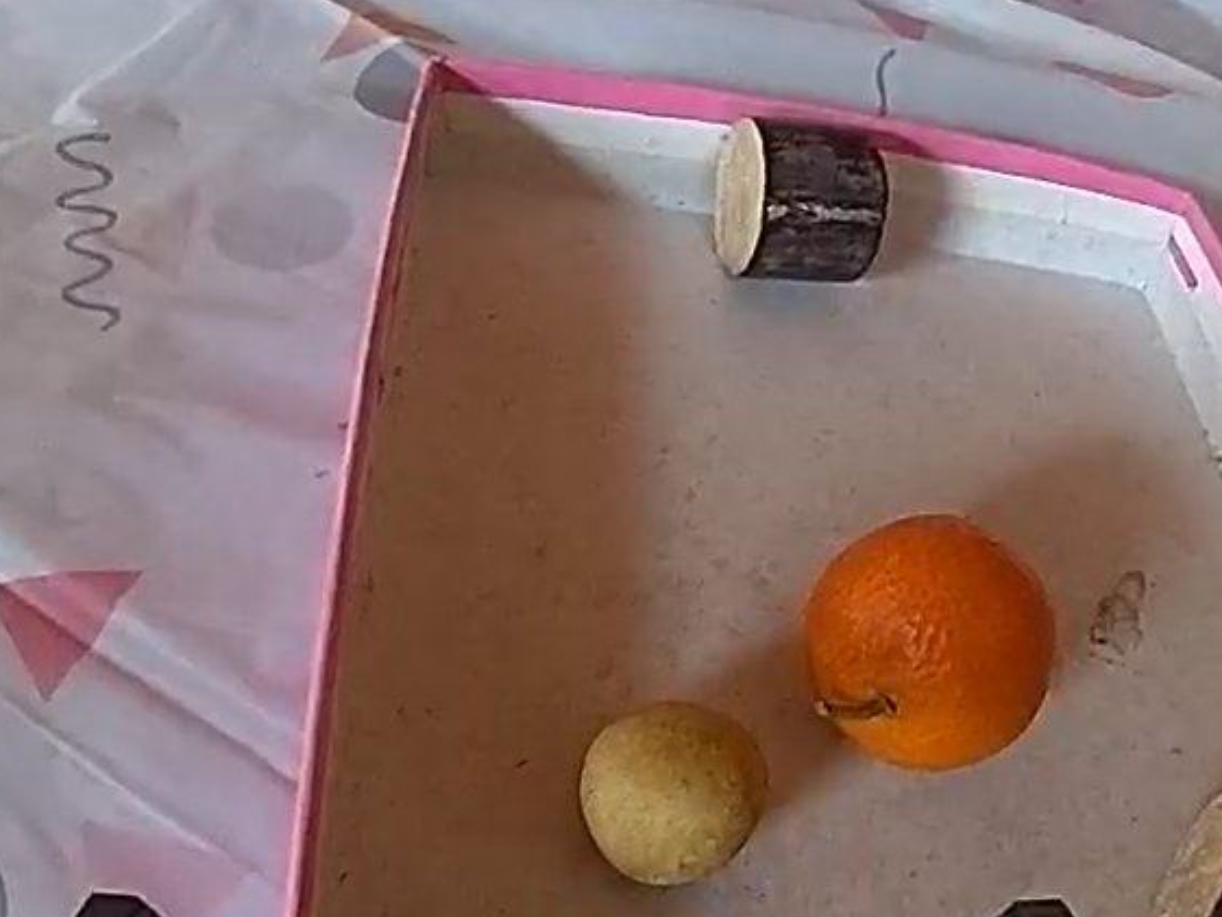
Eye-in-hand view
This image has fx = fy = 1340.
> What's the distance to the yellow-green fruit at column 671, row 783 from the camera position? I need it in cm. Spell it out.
eighteen centimetres
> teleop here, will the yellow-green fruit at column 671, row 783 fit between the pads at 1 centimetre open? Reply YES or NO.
NO
